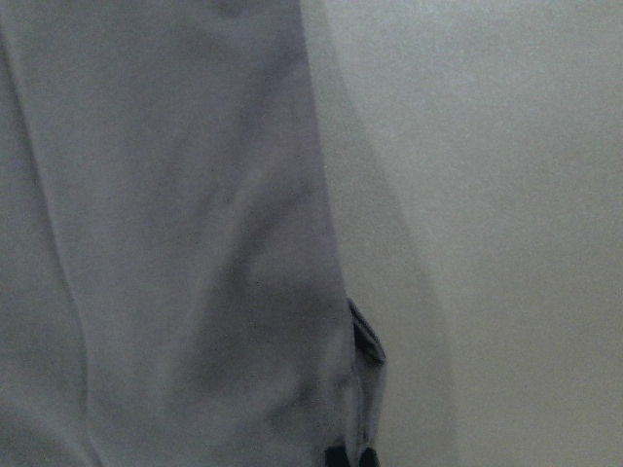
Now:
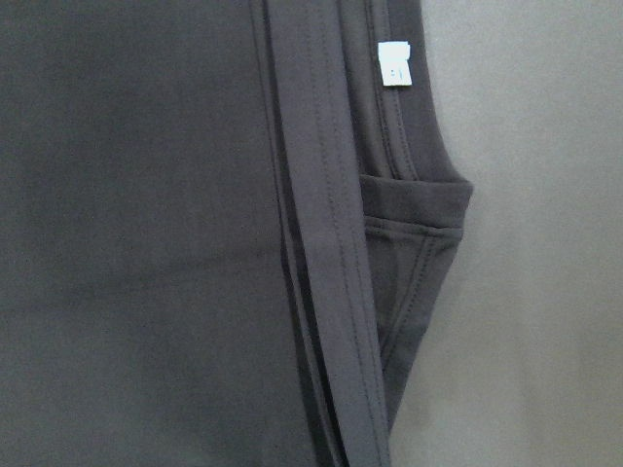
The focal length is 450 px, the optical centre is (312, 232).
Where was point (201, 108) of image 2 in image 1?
out of view
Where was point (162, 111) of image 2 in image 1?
out of view
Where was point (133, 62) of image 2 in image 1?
out of view
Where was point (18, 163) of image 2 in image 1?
out of view
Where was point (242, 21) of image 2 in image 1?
out of view
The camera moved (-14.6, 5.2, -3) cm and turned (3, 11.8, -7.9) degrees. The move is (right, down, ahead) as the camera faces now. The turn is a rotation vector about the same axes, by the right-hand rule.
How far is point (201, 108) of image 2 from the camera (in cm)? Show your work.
Match in image 1: out of view, so can't triangulate
Depth ≈ 18.9 cm
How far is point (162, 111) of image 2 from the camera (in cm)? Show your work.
Match in image 1: out of view, so can't triangulate
Depth ≈ 18.9 cm
